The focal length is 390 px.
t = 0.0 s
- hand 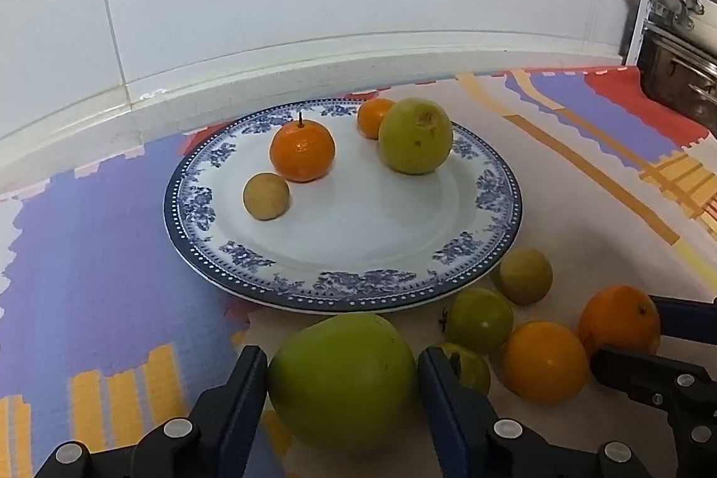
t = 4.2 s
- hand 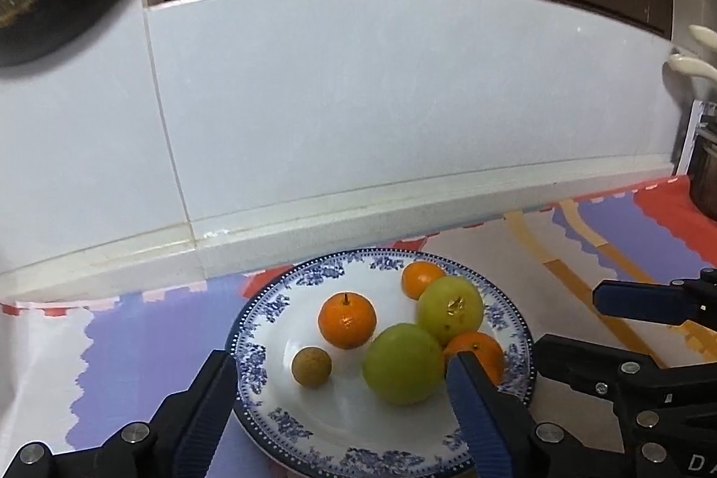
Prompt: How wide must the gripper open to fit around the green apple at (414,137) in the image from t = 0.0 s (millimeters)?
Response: It measures about 47 mm.

